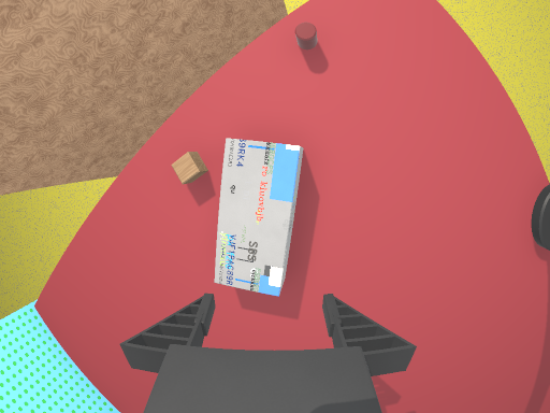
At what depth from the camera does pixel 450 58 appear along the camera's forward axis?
234 mm

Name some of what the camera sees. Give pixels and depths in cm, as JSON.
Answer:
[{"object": "box", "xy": [256, 214], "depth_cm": 25.7}, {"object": "block", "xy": [189, 167], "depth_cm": 28.1}, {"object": "cylinder", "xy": [306, 36], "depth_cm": 23.4}]

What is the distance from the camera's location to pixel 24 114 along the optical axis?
1.336ft

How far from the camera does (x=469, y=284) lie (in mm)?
274

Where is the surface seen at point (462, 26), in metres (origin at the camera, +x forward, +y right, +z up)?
(0.922, 0.939, 0.902)

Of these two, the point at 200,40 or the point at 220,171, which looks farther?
the point at 200,40

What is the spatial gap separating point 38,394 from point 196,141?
0.629 metres

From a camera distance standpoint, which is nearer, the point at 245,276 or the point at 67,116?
the point at 245,276

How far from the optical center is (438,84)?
244 mm

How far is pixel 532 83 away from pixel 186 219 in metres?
1.737

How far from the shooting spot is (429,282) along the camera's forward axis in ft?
0.930

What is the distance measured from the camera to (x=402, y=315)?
11.66 inches

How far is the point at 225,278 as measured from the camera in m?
0.275

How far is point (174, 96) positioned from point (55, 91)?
0.476 meters

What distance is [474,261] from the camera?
26.9 centimetres

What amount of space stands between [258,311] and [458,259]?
257 millimetres

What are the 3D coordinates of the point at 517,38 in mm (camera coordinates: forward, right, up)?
(852, 1321, 917)

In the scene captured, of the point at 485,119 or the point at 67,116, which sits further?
the point at 67,116
